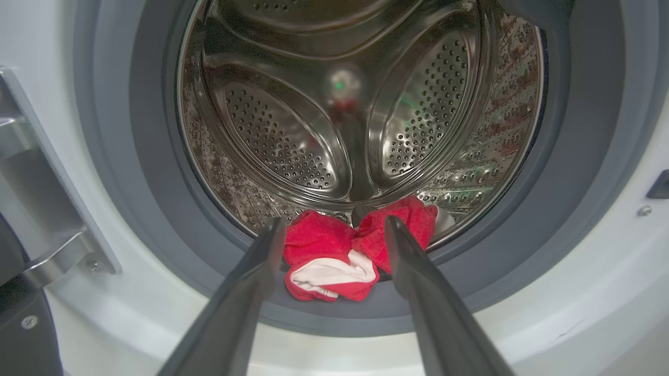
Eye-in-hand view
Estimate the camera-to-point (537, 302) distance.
220 millimetres
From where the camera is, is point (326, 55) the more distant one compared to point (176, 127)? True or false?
True
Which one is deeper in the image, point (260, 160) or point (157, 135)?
Point (260, 160)
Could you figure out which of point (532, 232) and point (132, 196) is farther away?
Point (532, 232)
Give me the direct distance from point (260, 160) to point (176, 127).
303 millimetres
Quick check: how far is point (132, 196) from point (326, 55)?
367 millimetres
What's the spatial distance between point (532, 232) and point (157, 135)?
277 millimetres
